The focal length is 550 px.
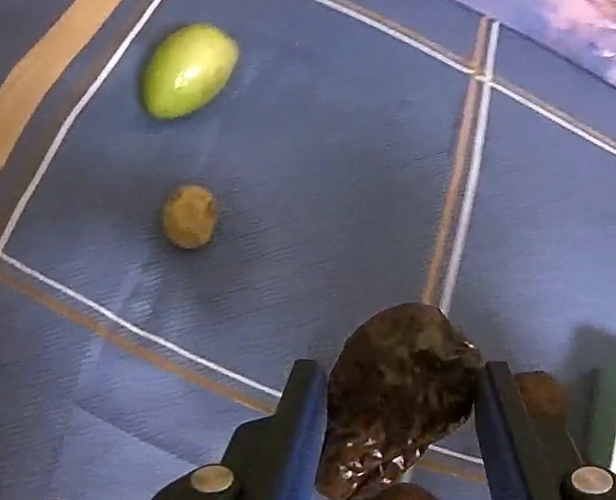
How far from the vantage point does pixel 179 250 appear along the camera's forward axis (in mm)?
233

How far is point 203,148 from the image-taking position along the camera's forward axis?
0.836 feet

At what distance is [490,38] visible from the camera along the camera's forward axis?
34.0cm

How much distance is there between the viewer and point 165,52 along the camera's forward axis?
9.37 inches

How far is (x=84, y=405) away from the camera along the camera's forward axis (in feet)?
0.653

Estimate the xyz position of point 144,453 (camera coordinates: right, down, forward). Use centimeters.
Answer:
(-6.5, 7.8, 19.7)

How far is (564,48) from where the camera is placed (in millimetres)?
348

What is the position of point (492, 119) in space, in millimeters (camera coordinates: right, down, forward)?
(108, -77, 306)

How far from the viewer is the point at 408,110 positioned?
0.292 meters

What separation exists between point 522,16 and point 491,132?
0.373 feet

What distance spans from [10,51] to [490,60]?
0.290 meters

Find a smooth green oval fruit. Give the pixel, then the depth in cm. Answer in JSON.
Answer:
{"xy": [190, 69], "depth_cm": 23.8}

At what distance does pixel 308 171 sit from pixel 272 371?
9.7 centimetres

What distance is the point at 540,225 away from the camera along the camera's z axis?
0.282 meters

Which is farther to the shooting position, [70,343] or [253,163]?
[253,163]

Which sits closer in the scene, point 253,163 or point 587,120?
point 253,163

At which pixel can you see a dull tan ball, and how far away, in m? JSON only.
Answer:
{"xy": [190, 216], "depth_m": 0.223}

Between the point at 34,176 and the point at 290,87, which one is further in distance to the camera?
the point at 290,87

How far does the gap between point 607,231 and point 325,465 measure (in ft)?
0.817
